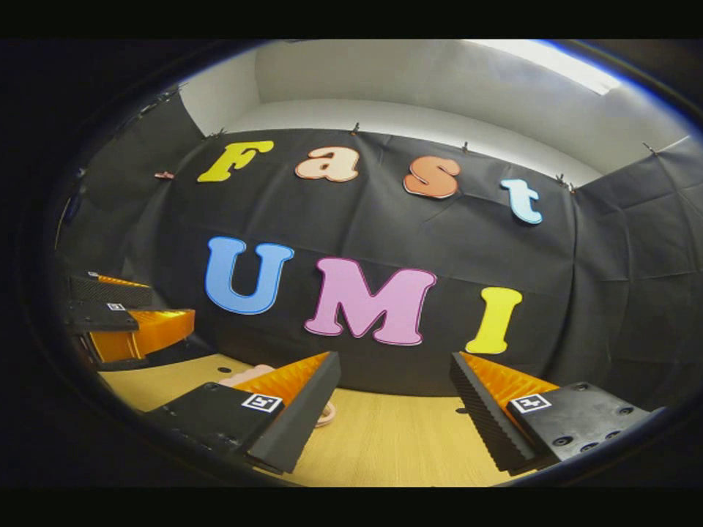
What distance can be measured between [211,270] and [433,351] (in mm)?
834

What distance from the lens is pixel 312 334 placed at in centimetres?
67.1

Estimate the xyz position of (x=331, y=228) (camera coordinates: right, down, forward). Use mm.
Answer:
(-67, -126, 703)

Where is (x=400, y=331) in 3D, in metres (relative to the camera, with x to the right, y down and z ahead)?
(0.145, 0.235, 0.641)

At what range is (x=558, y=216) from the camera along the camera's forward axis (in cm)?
63.0

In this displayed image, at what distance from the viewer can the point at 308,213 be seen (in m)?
0.721

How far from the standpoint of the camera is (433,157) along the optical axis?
725mm

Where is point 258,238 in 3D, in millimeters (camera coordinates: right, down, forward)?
(-333, -106, 726)

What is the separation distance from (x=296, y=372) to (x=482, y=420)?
0.337 ft

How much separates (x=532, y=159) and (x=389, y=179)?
0.854 metres

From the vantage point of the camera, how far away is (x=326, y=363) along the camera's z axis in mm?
125

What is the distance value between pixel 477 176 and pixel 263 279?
0.892 meters

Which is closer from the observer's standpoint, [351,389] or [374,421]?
[374,421]

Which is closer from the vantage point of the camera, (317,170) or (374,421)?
(374,421)

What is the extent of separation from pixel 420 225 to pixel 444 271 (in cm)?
18.3

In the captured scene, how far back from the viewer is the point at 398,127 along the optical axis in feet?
2.674

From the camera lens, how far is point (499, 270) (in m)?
0.634

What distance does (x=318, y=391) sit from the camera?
3.84 inches

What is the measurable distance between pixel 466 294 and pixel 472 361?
1.984 feet

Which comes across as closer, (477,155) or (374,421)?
(374,421)

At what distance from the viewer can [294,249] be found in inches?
27.93
